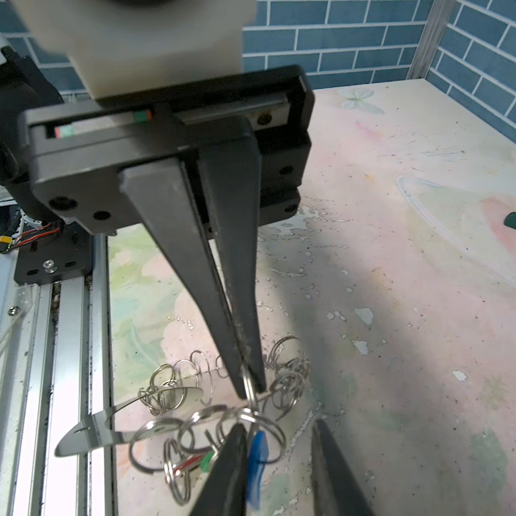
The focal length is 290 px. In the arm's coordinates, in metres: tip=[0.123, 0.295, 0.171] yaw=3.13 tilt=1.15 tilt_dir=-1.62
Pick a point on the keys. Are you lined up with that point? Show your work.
Keys: pixel (258, 460)
Where the gripper would land if it went straight down: (259, 486)
Error right in the image ≈ -0.004 m
Error up in the image ≈ -0.005 m (as if seen from straight overhead; perspective puts the point's pixel above the landing spot)
Image right, in the arm's axes = (cos(yaw), sin(yaw)) = (cos(3.13), sin(3.13)) = (-1.000, 0.012)
Image up, in the arm's axes = (-sin(yaw), cos(yaw)) = (-0.012, -1.000)
Move = error right × image right + error up × image up = -0.004 × (-1.000, 0.012) + (-0.005) × (-0.012, -1.000) = (0.004, 0.005) m
New position = tip + move = (0.123, 0.295) + (0.004, 0.005) = (0.127, 0.300) m
Length of the move = √(0.004² + 0.005²) = 0.006 m
Lined up (within 0.02 m)? 0.006 < 0.02, so yes
